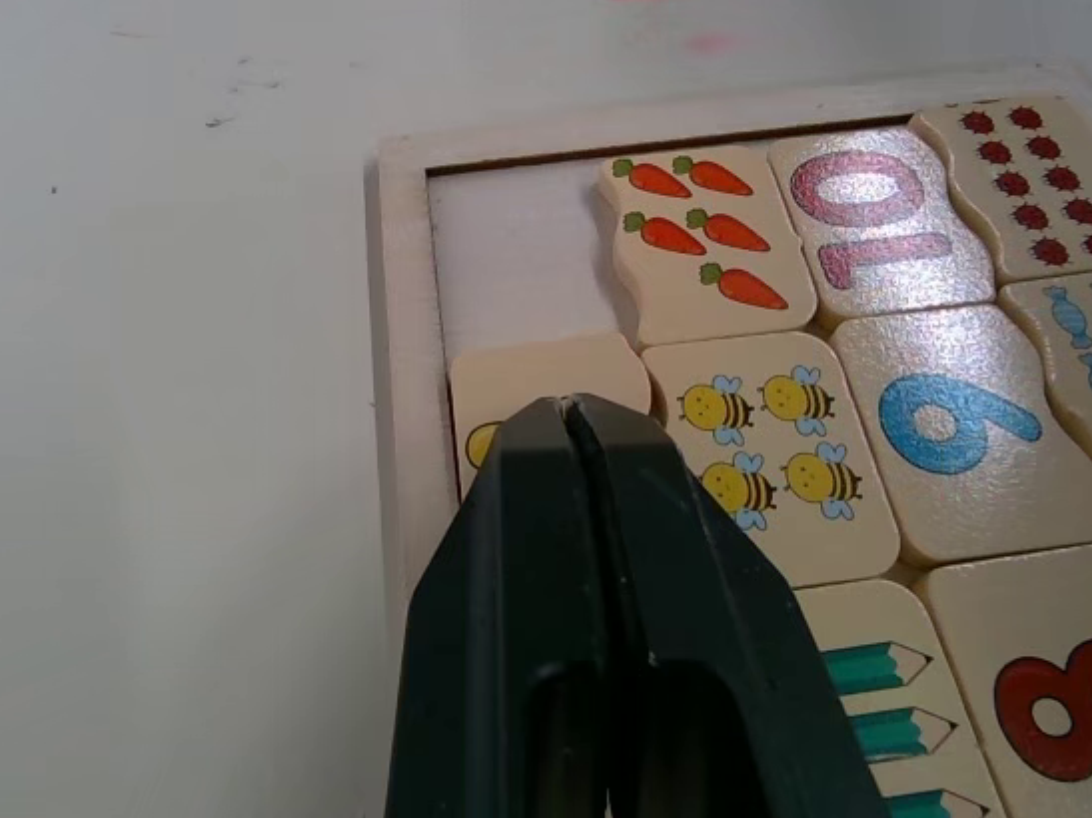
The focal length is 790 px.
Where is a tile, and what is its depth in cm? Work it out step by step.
Pixel: (987, 479)
Endpoints: (931, 311), (1013, 551)
Apparent span = √((1013 - 931)² + (551 - 311)²) = 254 px
True span ≈ 3.5 cm
Distance = focal length × true span / apparent span = 790 × 3.5 / 254 = 10.9 cm
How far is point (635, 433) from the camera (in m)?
0.09
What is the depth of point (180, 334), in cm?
12.2
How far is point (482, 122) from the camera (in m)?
0.14
